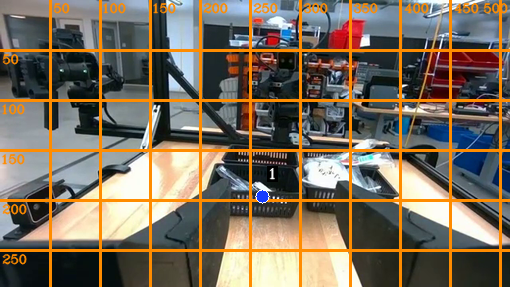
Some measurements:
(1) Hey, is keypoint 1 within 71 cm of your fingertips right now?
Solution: Yes.
